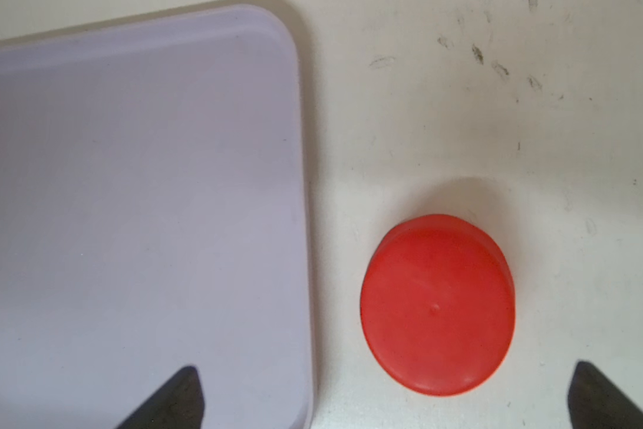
forward reach from the fingertips to the round red lid near (438,306) ... 0.06 m.
the round red lid near (438,306) L/R of the fingertips ... Right.
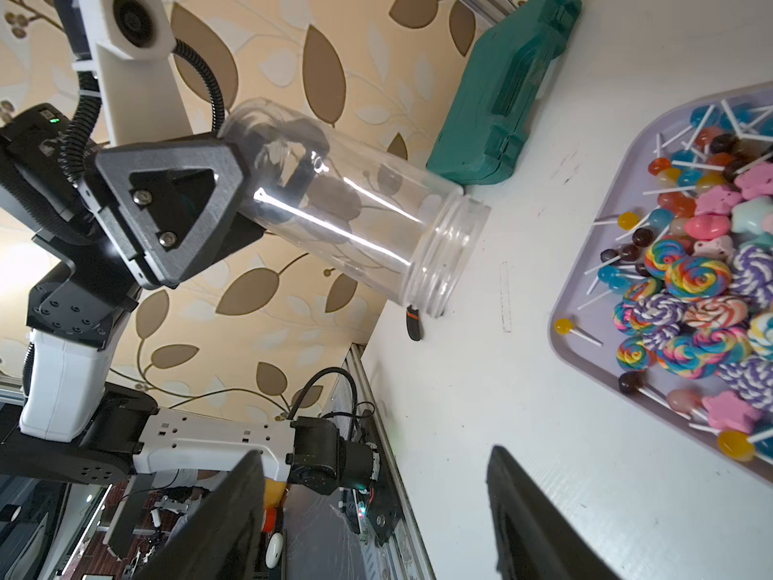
forward reach from the fingertips to the candies near (722,281) ... 0.12 m.
the candies near (722,281) L/R of the fingertips ... Right.
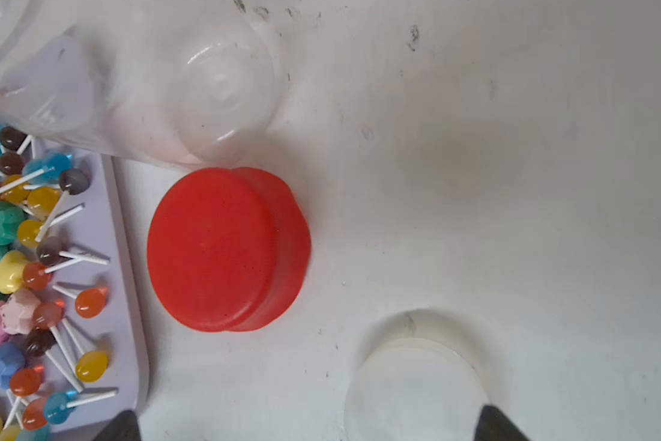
forward reach from the fingertips to the red lid near (223,249) ... 0.08 m.
the red lid near (223,249) L/R of the fingertips ... Left.
